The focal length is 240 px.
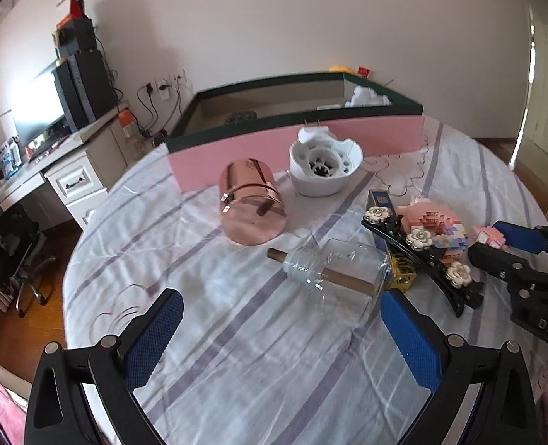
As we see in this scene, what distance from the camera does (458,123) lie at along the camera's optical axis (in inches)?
57.69

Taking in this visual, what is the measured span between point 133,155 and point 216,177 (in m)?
1.06

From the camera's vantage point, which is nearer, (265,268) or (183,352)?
(183,352)

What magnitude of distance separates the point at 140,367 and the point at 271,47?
136.6 centimetres

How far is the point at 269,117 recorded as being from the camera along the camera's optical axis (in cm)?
20.0

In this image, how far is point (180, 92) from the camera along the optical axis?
107.8cm

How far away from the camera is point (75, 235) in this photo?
52.35 inches

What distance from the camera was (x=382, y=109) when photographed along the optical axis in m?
0.20

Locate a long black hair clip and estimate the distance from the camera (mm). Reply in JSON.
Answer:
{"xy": [421, 253], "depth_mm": 114}

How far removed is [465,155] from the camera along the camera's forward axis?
218 mm

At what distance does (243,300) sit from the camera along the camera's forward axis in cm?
13.6

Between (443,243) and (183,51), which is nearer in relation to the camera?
(443,243)

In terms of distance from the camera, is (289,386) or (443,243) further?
(443,243)

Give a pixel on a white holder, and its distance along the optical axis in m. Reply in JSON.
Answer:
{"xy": [324, 164], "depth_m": 0.188}

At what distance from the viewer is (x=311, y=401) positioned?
88 millimetres

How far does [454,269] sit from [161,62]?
1402mm

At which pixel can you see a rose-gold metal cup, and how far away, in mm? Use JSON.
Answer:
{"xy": [253, 207], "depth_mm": 152}

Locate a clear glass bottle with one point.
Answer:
(336, 272)

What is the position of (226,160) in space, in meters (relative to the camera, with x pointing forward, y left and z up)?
(0.219, 0.046, 0.059)

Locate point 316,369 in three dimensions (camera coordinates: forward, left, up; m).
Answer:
(0.100, -0.021, -0.072)

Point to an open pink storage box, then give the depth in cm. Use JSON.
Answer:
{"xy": [260, 146], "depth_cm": 21.5}

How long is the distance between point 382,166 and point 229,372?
22.2 cm
